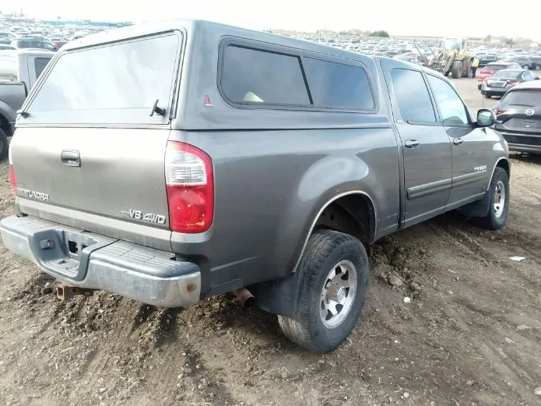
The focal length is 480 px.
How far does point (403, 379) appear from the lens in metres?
2.97

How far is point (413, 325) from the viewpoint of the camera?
362cm

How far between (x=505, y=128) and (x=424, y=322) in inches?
296

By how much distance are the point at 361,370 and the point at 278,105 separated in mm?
1742

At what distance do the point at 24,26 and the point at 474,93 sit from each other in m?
52.5

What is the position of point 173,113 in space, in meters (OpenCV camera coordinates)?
(-0.49, -0.45, 2.42)

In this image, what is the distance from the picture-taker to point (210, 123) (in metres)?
2.46

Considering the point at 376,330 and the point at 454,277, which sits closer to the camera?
the point at 376,330

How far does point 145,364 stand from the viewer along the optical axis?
304 centimetres

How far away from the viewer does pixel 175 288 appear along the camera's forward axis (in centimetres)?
234

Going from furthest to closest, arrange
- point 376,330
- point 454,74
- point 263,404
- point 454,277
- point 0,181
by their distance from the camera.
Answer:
point 454,74, point 0,181, point 454,277, point 376,330, point 263,404

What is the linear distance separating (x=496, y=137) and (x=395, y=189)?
8.46 feet

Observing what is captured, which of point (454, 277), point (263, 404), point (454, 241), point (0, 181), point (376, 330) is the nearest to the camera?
point (263, 404)

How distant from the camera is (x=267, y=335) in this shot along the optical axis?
11.2ft

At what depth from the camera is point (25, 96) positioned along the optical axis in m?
8.46

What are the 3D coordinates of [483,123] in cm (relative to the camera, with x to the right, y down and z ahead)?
(225, -84, 504)

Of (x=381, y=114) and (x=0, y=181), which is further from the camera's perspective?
(x=0, y=181)

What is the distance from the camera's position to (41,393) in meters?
2.77

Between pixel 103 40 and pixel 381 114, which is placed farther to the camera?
pixel 381 114

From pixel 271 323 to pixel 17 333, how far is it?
1.77 meters

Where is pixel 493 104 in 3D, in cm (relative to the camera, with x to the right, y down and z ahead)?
(980, -435, 2095)

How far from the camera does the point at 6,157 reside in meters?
8.69

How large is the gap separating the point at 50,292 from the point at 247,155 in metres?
2.35
